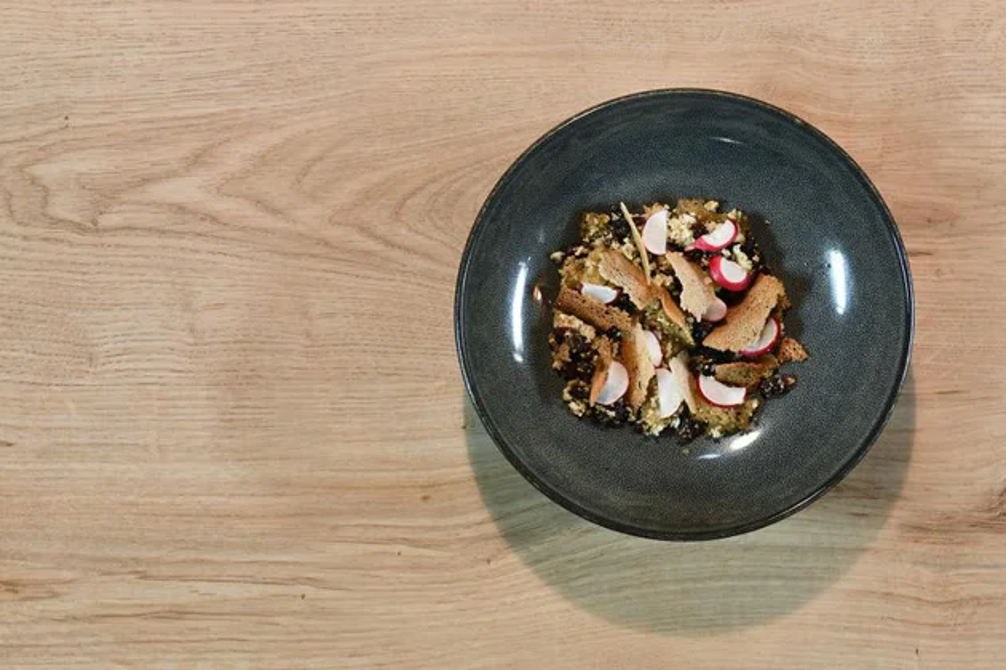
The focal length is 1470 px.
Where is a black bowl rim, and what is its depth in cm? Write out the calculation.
Position in the image: (741, 525)
Edge pixels: (463, 378), (910, 273)
Size in pixels = sqrt((910 - 463)^2 + (378 - 273)^2) = 459 px
True size: about 25.7 cm
Distance = focal length * true size / size in pixels = 1470 * 25.7 / 459 = 82.3 cm
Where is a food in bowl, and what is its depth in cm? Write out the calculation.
Position in the image: (671, 319)
Edge pixels: (569, 249), (776, 396)
Size in pixels = sqrt((776 - 569)^2 + (396 - 249)^2) = 254 px
True size: about 14.7 cm
Distance = focal length * true size / size in pixels = 1470 * 14.7 / 254 = 85.1 cm
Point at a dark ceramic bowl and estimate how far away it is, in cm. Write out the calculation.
Position in the image: (797, 246)
Edge pixels: (459, 351), (906, 271)
Size in pixels = sqrt((906 - 459)^2 + (351 - 271)^2) = 454 px
True size: about 26.2 cm
Distance = focal length * true size / size in pixels = 1470 * 26.2 / 454 = 84.8 cm
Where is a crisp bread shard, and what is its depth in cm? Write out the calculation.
Position in the image: (637, 366)
Edge pixels: (634, 324), (637, 409)
Size in pixels = sqrt((637 - 634)^2 + (409 - 324)^2) = 85 px
True size: about 4.8 cm
Distance = focal length * true size / size in pixels = 1470 * 4.8 / 85 = 83.0 cm
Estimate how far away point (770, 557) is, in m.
0.889
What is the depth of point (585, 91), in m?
0.898
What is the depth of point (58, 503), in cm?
90.5
